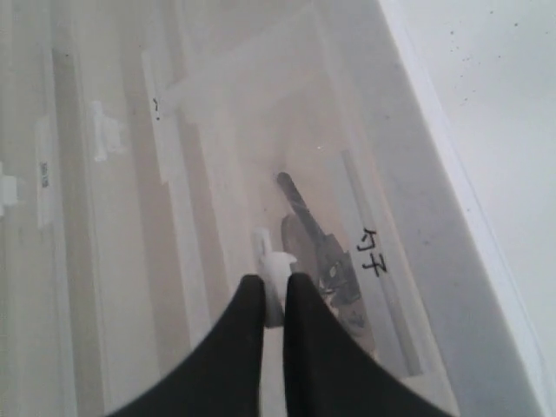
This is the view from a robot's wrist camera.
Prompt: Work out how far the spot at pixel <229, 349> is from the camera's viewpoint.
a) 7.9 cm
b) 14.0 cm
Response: a) 7.9 cm

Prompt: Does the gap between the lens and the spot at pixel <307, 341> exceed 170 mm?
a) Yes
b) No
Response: b) No

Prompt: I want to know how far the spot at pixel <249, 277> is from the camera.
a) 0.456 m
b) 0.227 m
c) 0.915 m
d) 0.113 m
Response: d) 0.113 m

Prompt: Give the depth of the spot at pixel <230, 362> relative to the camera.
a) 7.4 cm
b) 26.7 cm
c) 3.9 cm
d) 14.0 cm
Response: a) 7.4 cm

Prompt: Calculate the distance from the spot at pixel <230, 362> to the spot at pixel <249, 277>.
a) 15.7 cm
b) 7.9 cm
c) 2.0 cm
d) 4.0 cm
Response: d) 4.0 cm

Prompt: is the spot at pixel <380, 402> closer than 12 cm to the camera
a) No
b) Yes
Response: b) Yes

